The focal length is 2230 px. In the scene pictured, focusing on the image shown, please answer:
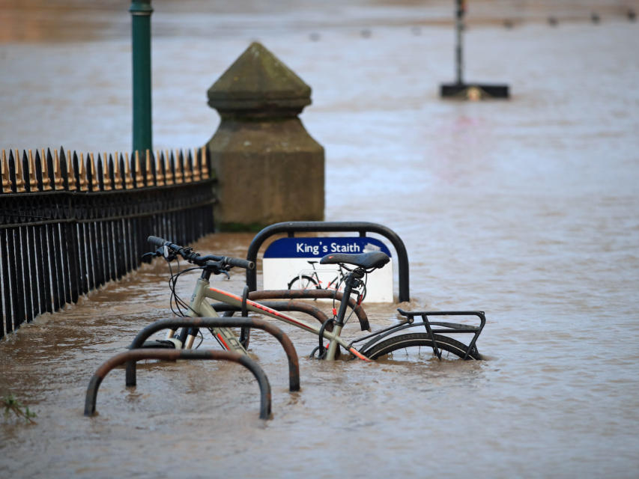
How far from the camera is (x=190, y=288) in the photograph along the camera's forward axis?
62.0ft

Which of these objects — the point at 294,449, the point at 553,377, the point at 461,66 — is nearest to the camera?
the point at 294,449

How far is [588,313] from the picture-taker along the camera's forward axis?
16538mm

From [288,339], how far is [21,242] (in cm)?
425

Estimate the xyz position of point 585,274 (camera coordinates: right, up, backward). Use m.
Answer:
(2.32, -0.30, -19.44)

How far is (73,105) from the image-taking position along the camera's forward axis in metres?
54.8

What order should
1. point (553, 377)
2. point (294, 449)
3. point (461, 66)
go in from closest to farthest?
point (294, 449)
point (553, 377)
point (461, 66)

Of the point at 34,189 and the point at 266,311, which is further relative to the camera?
the point at 34,189

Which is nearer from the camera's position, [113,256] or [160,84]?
[113,256]

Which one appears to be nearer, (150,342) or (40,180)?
(150,342)

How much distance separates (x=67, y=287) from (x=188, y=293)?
1.54 meters

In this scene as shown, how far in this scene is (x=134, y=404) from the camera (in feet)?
39.9

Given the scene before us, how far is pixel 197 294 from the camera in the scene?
43.1 feet

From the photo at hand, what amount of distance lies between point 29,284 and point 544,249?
7.38 metres

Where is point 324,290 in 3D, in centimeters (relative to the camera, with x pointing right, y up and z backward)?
(4, -35, -1527)

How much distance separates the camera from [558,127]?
46322mm

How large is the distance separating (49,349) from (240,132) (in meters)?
9.53

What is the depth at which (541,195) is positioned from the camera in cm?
2941

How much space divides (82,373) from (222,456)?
3.05 meters

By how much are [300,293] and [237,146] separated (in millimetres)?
8827

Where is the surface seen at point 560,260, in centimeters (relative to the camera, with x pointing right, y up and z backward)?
(225, -19, -2076)

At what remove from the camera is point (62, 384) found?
1298cm

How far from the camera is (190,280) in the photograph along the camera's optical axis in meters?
19.7
